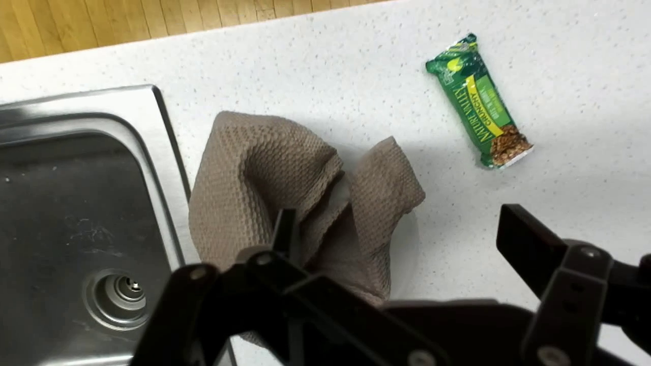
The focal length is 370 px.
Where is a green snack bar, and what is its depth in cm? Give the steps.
Pixel: (457, 66)
Edge pixels: (448, 48), (515, 161)
Size in the image = √((515 - 448)² + (161 - 48)²) = 131 px
Real size ≈ 13.1 cm
Distance = focal length × real size / size in the image = 370 × 13.1 / 131 = 37.0 cm
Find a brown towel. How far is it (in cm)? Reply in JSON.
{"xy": [270, 169], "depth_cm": 30.2}
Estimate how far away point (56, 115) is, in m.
0.403
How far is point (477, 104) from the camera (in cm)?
36.7
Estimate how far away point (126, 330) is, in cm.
58.5
